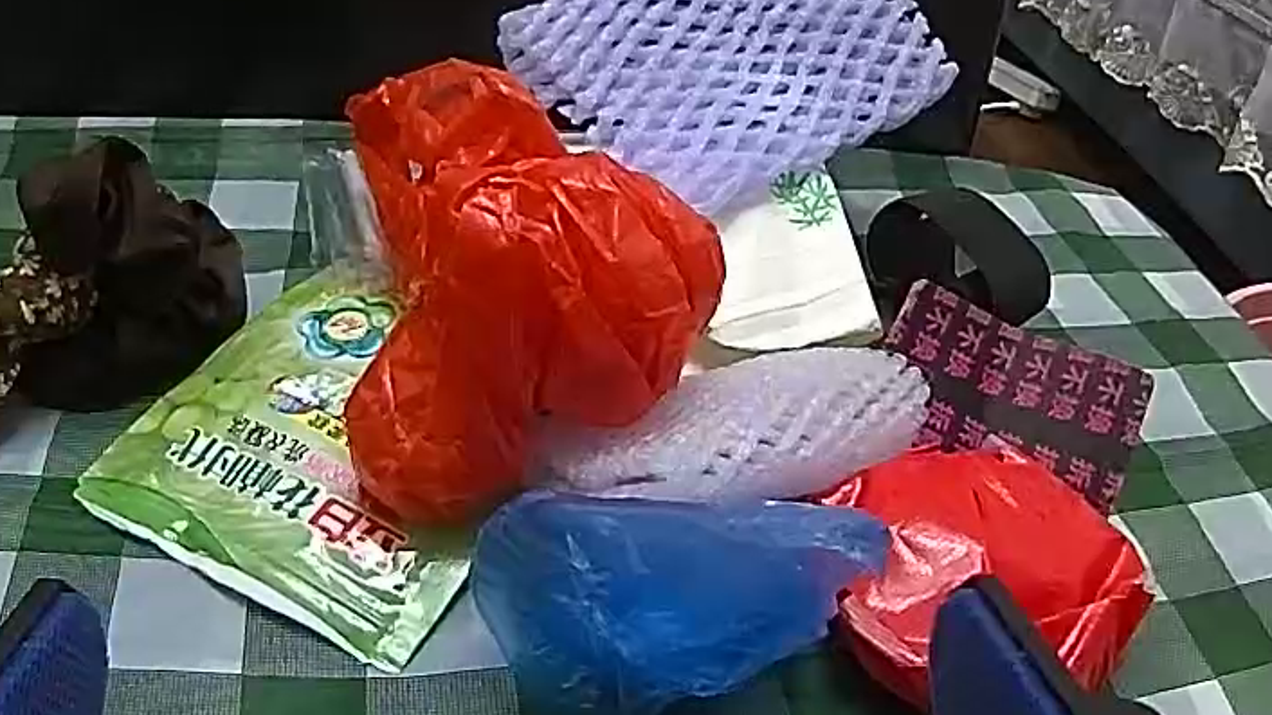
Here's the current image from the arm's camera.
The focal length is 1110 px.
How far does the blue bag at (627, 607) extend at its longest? 6.4cm.
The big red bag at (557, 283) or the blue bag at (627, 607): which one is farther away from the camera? The big red bag.
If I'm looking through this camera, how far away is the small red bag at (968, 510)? 23.0cm.
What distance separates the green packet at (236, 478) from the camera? 25.7cm.
